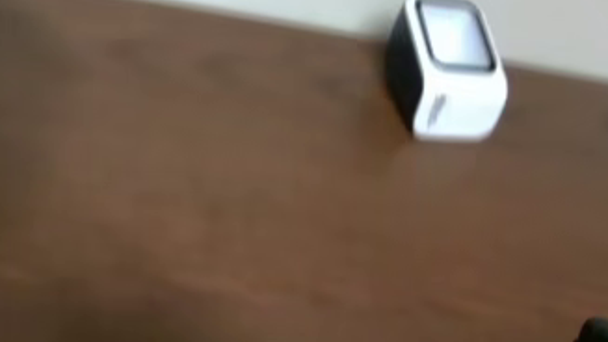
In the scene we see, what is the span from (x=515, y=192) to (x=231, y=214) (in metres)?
0.256

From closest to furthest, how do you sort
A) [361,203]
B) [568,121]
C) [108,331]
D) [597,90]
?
[108,331] < [361,203] < [568,121] < [597,90]

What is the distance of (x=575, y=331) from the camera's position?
441mm

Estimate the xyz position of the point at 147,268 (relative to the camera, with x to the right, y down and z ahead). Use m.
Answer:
(-0.098, 0.061, 0.378)

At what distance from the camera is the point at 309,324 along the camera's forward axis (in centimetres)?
38.4

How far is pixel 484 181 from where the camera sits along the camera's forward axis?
0.530m

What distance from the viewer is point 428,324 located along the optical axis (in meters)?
0.408

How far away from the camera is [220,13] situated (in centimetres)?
59.8

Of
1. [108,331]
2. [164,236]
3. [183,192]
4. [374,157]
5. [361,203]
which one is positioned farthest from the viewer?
[374,157]

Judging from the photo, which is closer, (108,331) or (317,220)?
(108,331)

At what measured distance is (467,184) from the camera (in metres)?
0.519

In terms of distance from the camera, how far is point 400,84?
1.837ft

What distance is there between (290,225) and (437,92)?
0.178 m

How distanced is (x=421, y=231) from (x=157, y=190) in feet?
0.654

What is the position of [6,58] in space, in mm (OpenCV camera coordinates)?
(-240, -91, 470)

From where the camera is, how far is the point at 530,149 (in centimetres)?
58.3

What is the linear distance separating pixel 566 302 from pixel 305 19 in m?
0.354

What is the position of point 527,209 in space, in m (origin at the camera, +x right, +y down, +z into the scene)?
(0.187, 0.031, 0.520)

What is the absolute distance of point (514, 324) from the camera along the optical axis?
0.430 metres

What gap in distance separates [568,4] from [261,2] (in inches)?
12.97

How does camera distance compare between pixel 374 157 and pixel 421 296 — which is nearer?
pixel 421 296

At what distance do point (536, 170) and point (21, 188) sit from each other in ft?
1.423

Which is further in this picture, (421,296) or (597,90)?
(597,90)
